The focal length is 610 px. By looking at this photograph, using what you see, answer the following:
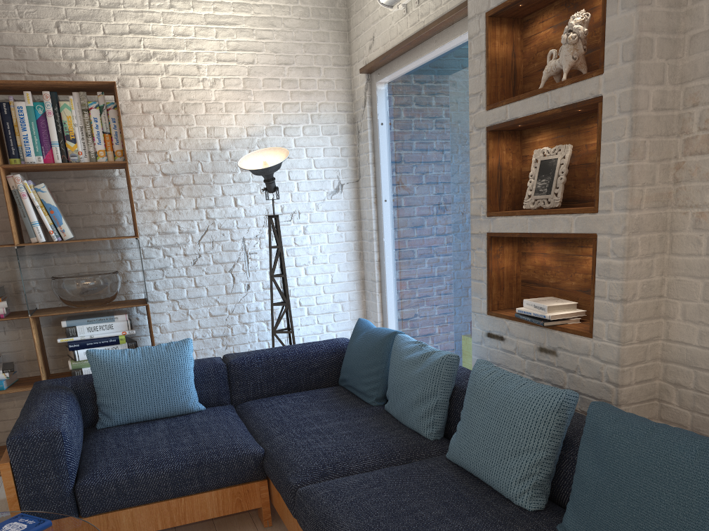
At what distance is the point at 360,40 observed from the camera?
4.42 m

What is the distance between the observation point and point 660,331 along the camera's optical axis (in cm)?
213

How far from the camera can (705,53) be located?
199cm

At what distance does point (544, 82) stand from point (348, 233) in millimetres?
2327

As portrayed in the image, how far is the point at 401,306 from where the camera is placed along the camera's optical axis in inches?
171

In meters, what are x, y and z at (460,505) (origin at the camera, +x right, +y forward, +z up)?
(0.35, 1.91, -0.78)

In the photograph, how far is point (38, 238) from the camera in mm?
3600

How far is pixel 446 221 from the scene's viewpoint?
3691 mm

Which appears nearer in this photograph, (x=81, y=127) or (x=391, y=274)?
(x=81, y=127)

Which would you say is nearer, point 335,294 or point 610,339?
point 610,339

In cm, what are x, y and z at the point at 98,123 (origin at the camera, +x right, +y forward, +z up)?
(-146, 370, 80)

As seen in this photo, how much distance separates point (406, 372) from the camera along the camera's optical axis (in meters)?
2.77

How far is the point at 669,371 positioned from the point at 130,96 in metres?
3.48

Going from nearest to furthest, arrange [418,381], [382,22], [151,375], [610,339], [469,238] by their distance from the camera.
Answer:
[610,339] → [418,381] → [151,375] → [469,238] → [382,22]

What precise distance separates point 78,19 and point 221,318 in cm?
197

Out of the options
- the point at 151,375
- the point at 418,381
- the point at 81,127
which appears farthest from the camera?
the point at 81,127

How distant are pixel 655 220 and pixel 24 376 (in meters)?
3.71

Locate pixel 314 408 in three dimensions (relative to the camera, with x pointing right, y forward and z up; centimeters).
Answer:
(-21, 309, -73)

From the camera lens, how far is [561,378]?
2.37 meters

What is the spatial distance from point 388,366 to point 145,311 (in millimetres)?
1918

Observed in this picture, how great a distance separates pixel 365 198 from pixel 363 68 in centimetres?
84

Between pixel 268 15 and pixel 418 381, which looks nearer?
pixel 418 381

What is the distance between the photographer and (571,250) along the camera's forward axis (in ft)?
8.36
